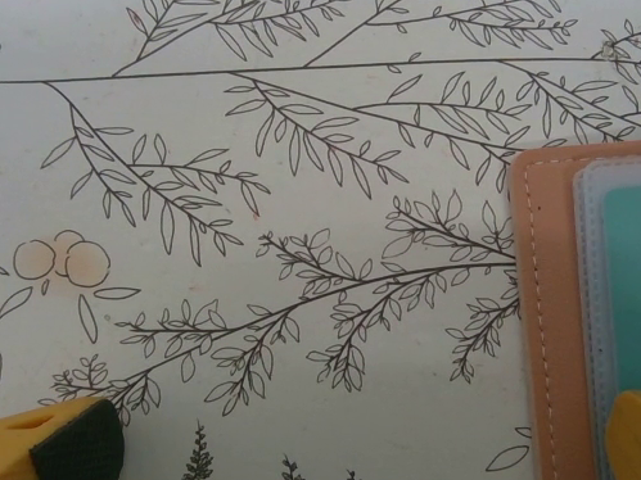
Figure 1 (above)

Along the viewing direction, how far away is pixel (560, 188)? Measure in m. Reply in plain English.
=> Depth: 0.100 m.
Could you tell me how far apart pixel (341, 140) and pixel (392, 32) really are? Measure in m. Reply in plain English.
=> 0.027 m or so.
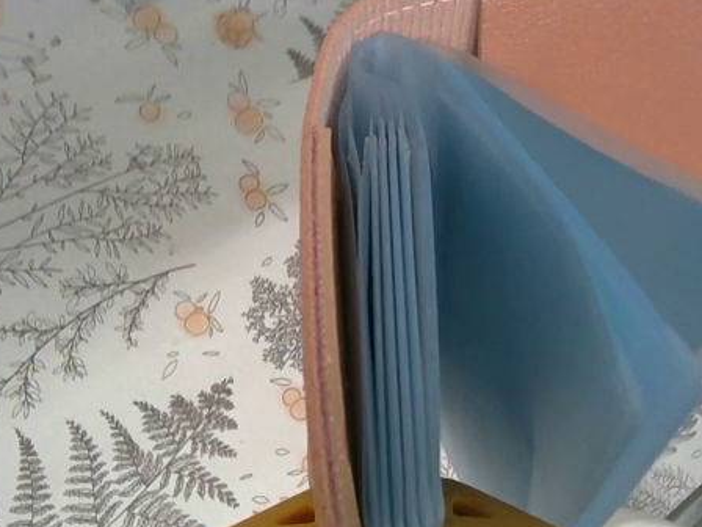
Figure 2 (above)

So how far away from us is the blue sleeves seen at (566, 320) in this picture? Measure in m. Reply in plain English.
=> Roughly 0.086 m from the viewpoint.
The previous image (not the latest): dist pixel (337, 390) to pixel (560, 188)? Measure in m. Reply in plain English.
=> I get 0.061 m.
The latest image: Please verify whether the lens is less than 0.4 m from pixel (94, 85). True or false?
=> true
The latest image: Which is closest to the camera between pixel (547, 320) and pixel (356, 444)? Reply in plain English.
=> Pretty sure it's pixel (356, 444).
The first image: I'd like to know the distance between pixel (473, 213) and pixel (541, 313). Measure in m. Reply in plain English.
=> About 0.024 m apart.
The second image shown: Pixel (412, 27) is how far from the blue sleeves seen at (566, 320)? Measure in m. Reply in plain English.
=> Roughly 0.047 m in a straight line.
